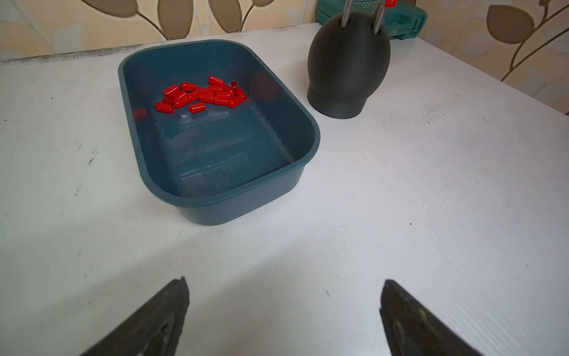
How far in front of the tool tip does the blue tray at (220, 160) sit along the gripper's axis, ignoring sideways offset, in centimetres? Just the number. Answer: 16.9
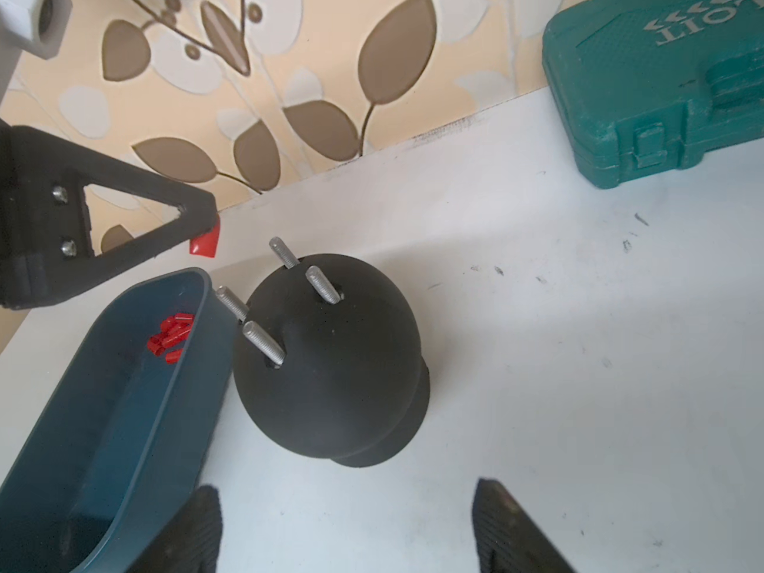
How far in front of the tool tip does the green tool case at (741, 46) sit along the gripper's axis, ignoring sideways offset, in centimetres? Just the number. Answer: 23.1
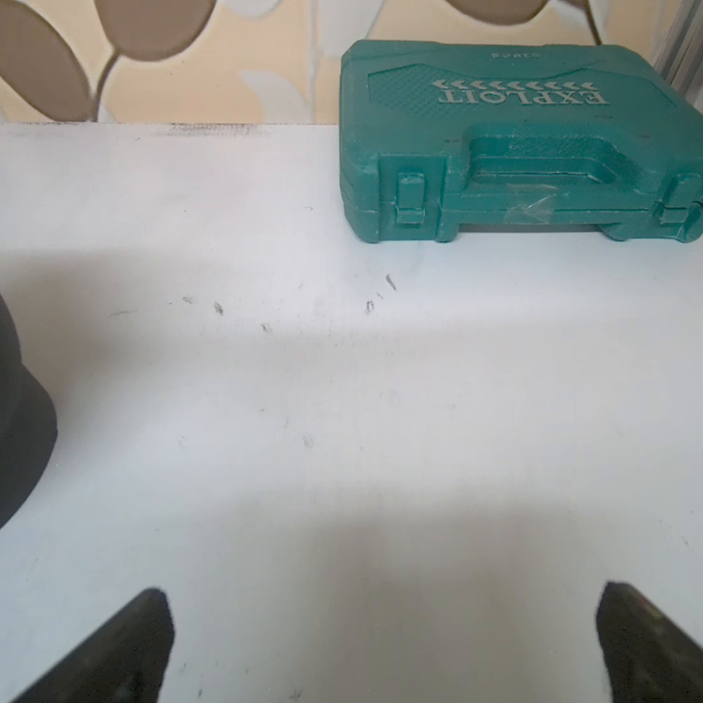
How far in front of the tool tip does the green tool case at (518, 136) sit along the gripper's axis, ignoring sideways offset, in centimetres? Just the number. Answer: 23.7
